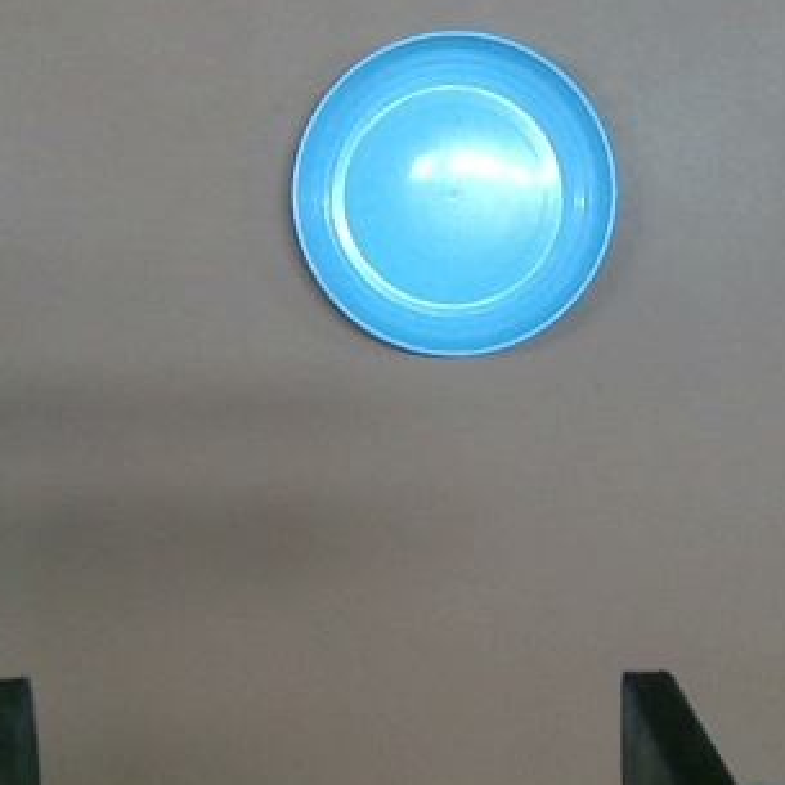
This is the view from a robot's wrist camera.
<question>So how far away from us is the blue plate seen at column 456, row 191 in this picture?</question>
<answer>It's about 62.7 centimetres away.</answer>
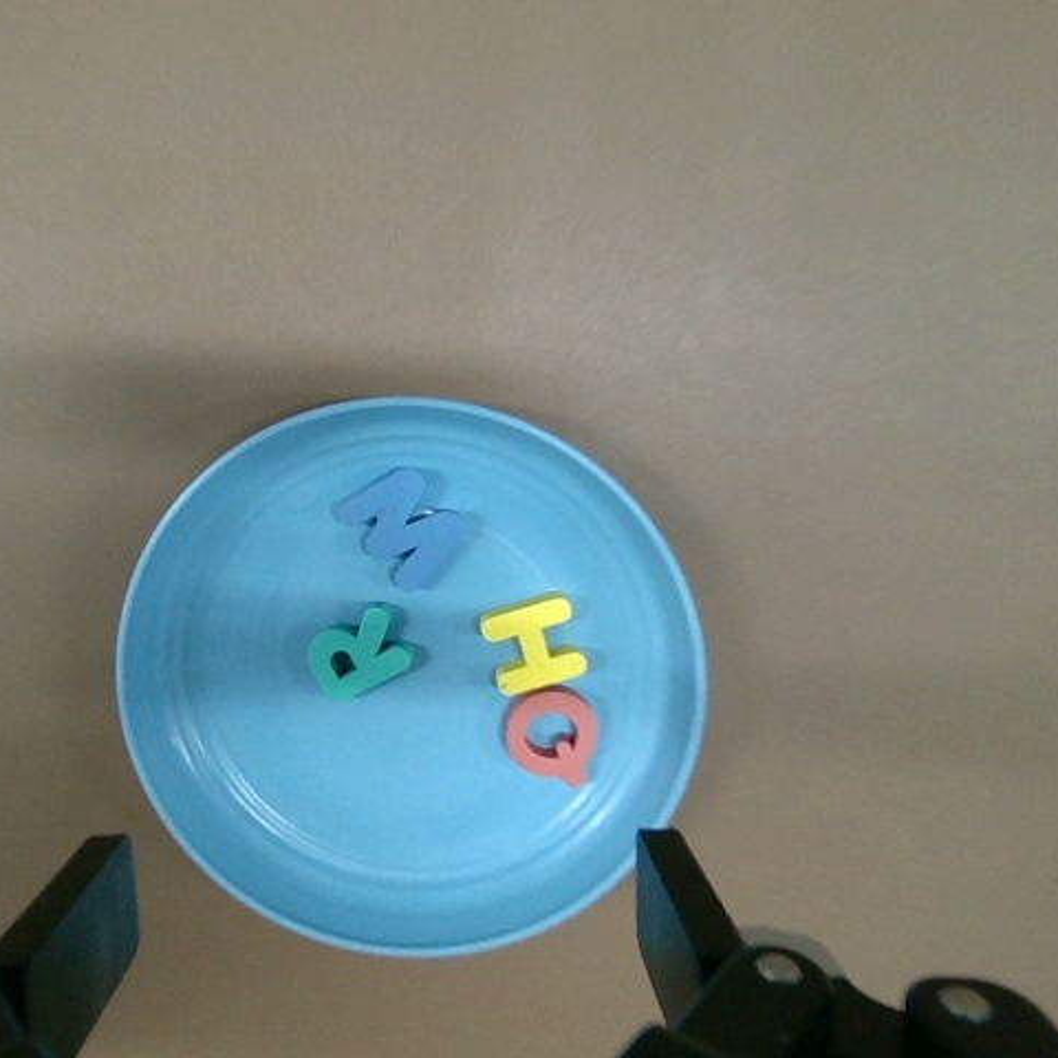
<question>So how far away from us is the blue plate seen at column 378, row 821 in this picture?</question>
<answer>It's about 31.4 centimetres away.</answer>
